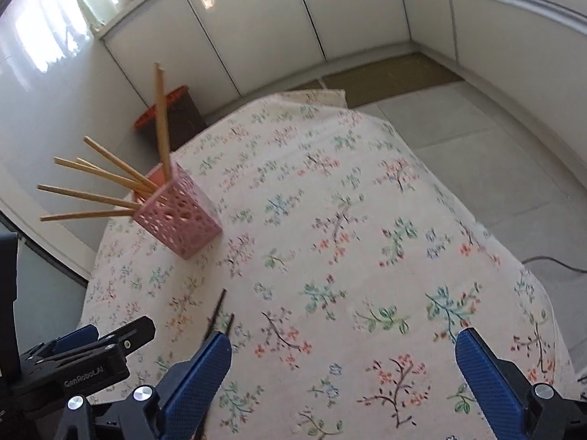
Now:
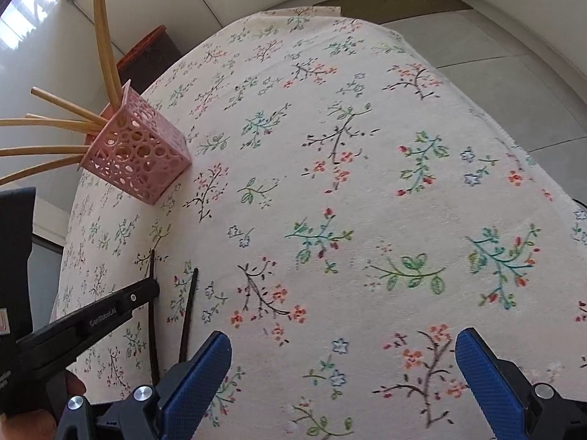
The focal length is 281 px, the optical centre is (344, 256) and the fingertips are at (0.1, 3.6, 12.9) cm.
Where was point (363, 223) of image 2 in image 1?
[353, 286]
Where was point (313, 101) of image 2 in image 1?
[321, 190]
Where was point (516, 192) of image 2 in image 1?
[465, 261]
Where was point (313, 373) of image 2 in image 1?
[315, 389]
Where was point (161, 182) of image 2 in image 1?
[196, 242]
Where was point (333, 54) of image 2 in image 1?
[337, 147]
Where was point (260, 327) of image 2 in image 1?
[277, 356]
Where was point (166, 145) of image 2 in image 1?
[204, 213]
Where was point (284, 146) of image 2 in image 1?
[298, 226]
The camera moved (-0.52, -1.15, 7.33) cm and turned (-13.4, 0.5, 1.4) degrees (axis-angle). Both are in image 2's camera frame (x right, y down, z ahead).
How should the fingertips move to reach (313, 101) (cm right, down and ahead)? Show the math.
Same point in image 1: (321, 190)
Lens distortion: too large to triangulate
Depth by eye ≈ 21.6 cm
Right of the camera ≈ -2.6 cm
Down from the camera ≈ -13.4 cm
Offset = (right, down, depth) - fingertips = (-2.6, -13.4, 21.6) - (0.1, 3.6, 12.9) = (-2.7, -17.0, 8.7) cm
Would the fingertips close on that exact spot? no
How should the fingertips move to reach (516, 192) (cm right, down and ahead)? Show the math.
Same point in image 1: (465, 261)
Lens distortion: too large to triangulate
Depth by eye ≈ 14.7 cm
Right of the camera ≈ 10.7 cm
Down from the camera ≈ -3.9 cm
Offset = (right, down, depth) - fingertips = (10.7, -3.9, 14.7) - (0.1, 3.6, 12.9) = (10.6, -7.5, 1.8) cm
Would the fingertips close on that exact spot? no
